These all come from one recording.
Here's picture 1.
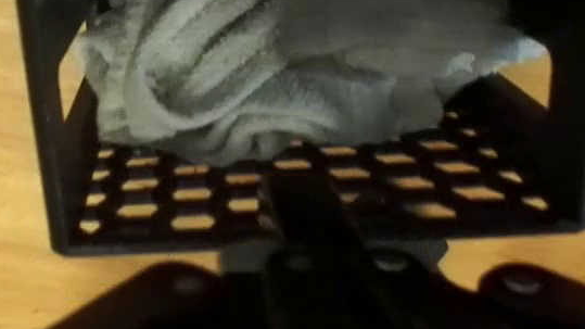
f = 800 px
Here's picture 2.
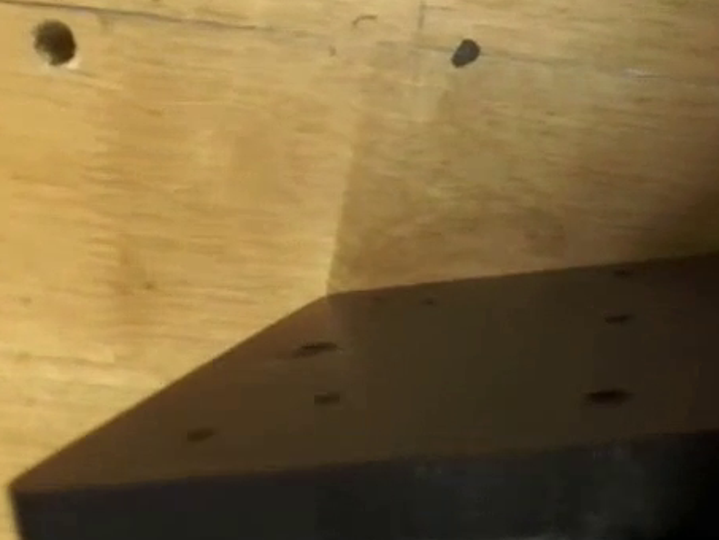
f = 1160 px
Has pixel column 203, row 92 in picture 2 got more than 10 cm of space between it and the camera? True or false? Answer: true
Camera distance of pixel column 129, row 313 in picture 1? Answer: I'd say 11.1 cm.
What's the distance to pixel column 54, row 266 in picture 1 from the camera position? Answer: Around 34.3 cm.
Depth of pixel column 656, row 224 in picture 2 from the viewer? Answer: Roughly 24.3 cm.
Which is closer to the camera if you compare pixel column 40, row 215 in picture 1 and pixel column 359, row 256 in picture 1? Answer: The closer one is pixel column 359, row 256 in picture 1.
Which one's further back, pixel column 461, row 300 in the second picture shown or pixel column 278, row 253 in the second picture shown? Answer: Pixel column 278, row 253 in the second picture shown is deeper.
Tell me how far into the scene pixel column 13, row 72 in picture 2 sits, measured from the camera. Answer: The camera is 27.4 cm from pixel column 13, row 72 in picture 2.
